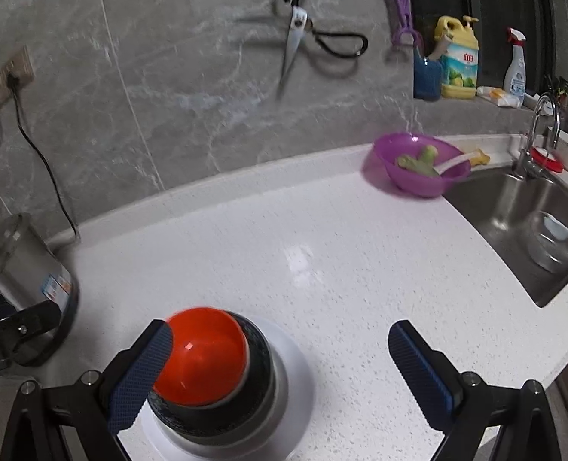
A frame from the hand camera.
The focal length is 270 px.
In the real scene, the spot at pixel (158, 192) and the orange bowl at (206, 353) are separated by 16.2 in, point to point.
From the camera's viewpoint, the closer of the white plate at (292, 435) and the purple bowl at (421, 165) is the white plate.
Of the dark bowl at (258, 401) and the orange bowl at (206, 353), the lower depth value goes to the dark bowl.
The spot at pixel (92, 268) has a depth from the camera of 19.3 in.
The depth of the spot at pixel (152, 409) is 8.6 in.
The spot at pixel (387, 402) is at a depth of 9.9 in.
